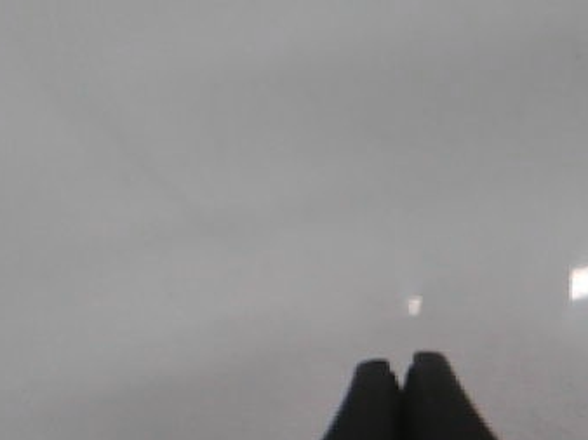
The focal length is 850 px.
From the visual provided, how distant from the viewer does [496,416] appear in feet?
0.583

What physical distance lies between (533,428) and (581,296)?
0.030 metres

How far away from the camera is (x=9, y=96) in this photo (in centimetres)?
20.7

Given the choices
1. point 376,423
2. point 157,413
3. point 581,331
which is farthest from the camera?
point 157,413

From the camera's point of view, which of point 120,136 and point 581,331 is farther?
point 120,136

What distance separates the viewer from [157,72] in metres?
0.198

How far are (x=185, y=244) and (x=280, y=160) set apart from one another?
1.13 inches

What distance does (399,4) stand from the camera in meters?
0.183

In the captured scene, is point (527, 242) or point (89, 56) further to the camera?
point (89, 56)

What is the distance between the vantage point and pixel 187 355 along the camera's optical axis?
0.640 feet

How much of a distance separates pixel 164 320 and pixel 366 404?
10.5 cm

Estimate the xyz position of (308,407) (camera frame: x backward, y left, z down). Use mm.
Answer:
(-188, -3, 41)

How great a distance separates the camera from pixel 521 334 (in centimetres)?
17.6

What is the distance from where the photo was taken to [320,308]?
0.614ft

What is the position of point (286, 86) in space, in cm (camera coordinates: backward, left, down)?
(-18.9, 0.2, -3.0)

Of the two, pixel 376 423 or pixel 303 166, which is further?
pixel 303 166

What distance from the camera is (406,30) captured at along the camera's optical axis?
0.182 meters

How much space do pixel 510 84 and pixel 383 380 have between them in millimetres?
93

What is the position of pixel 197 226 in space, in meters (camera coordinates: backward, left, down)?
(-0.195, 0.021, 0.001)

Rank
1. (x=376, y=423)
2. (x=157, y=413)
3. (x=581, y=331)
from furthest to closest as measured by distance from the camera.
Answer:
1. (x=157, y=413)
2. (x=581, y=331)
3. (x=376, y=423)

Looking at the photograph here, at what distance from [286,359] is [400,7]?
8.1 centimetres

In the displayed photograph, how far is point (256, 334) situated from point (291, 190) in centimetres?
3.3

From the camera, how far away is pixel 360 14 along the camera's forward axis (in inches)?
7.29
